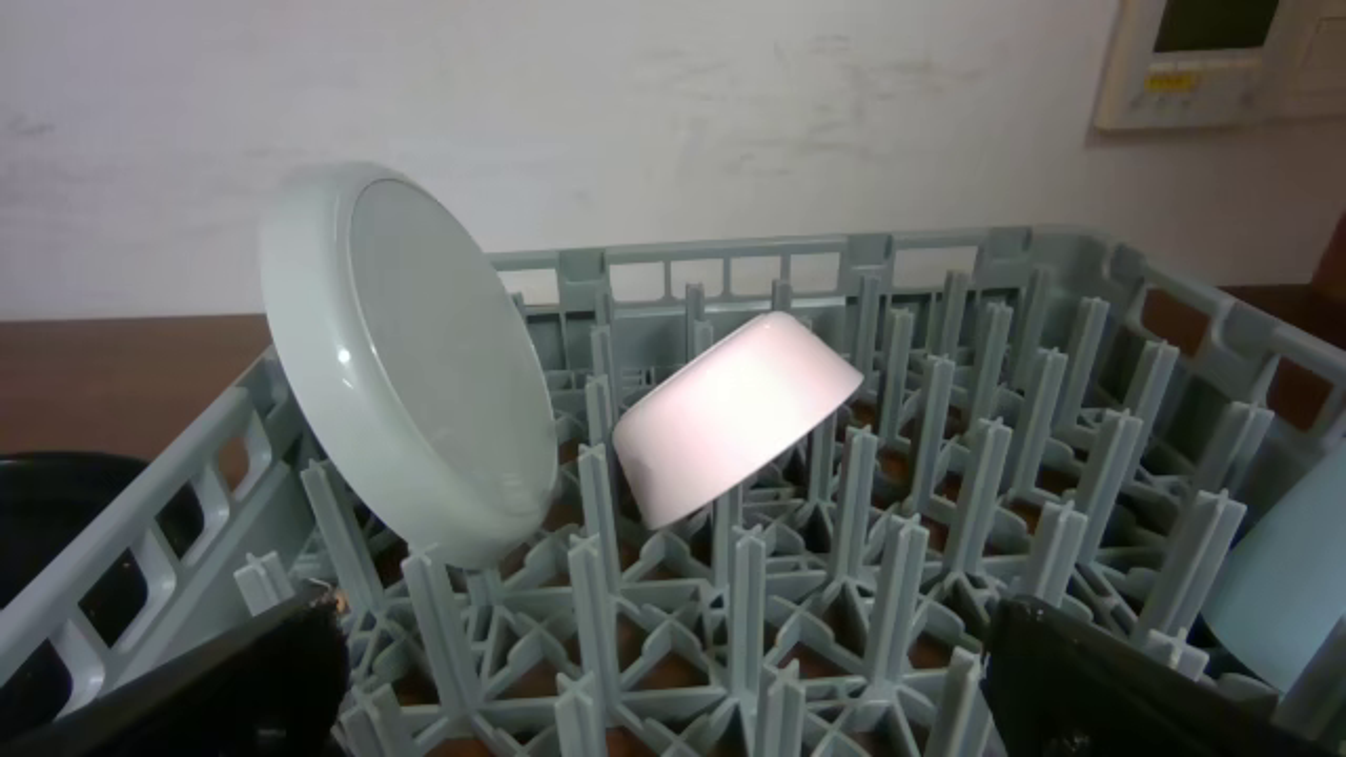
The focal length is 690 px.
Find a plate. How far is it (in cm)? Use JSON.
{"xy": [411, 379], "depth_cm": 24.1}
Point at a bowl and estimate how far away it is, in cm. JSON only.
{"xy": [724, 411], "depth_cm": 26.7}
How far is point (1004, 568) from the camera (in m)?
0.302
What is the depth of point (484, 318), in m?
0.327
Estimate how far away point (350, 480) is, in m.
0.219
